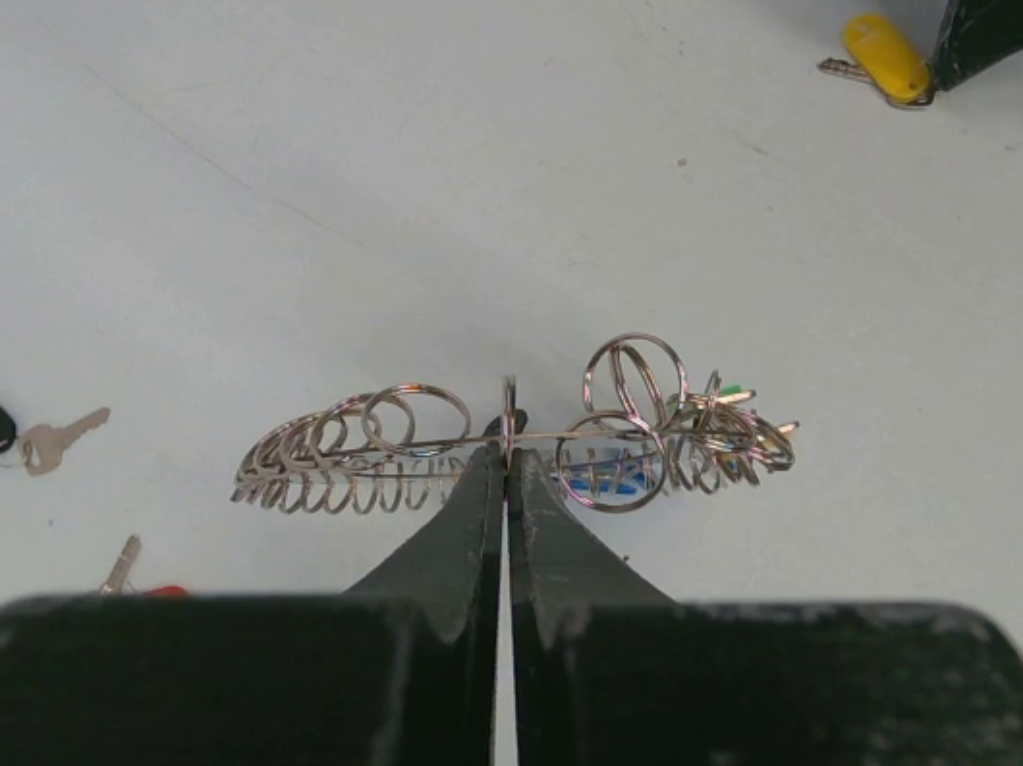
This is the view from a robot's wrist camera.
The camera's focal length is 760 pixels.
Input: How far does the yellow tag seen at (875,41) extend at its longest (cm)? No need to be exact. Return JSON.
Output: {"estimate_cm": 5}
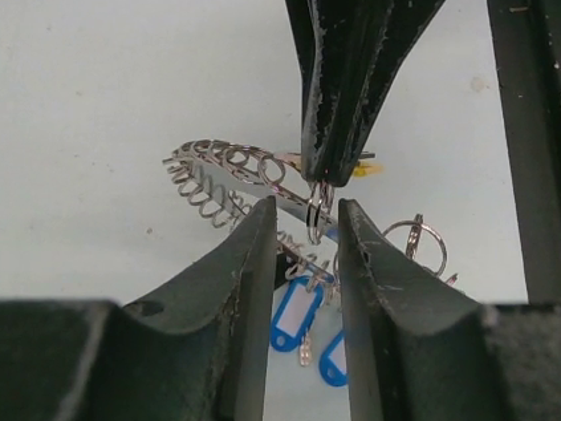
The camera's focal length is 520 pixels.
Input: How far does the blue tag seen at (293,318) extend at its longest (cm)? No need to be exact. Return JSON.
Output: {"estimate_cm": 4}
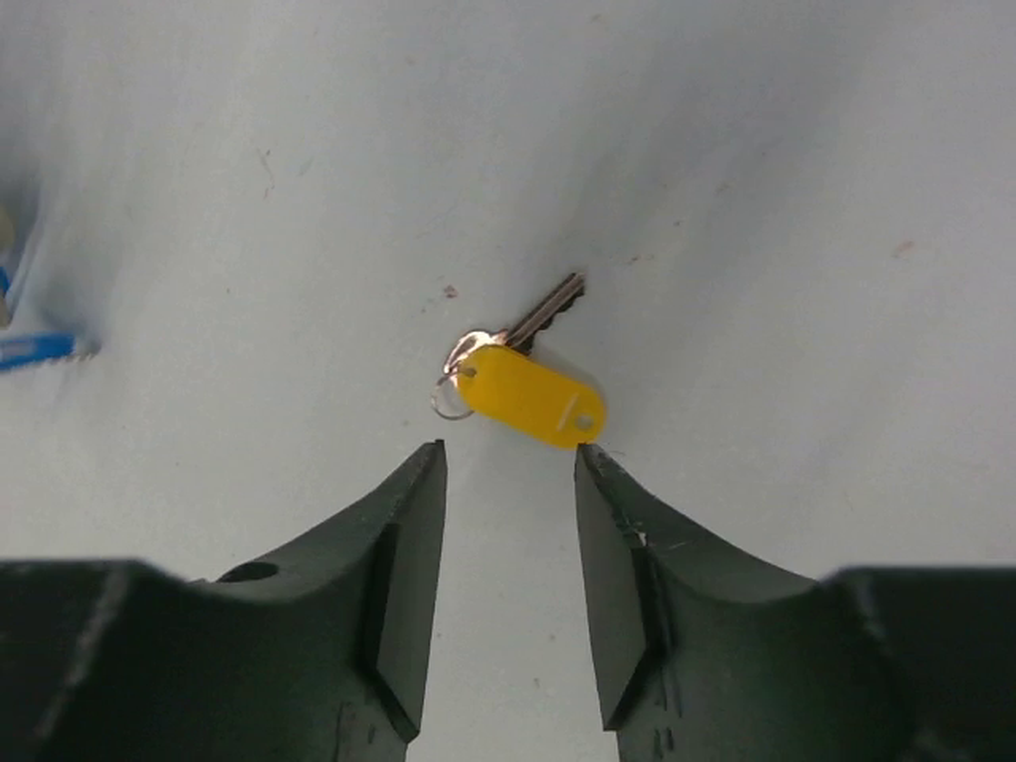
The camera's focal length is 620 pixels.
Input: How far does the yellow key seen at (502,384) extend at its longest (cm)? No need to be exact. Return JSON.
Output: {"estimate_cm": 5}
